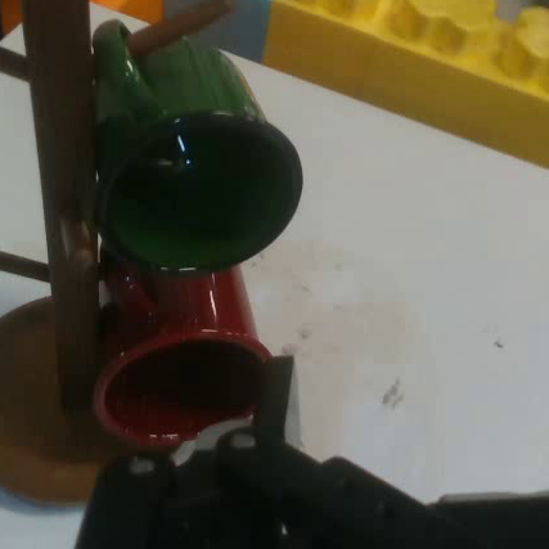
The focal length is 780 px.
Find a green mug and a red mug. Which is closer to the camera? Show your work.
Green mug: at (201, 183), depth ~ 38.8 cm
Red mug: at (184, 352), depth ~ 50.2 cm
Compare the depths: 38.8 < 50.2
Answer: green mug
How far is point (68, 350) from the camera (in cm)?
43.5
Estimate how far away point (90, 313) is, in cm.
41.1
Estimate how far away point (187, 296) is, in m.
0.417
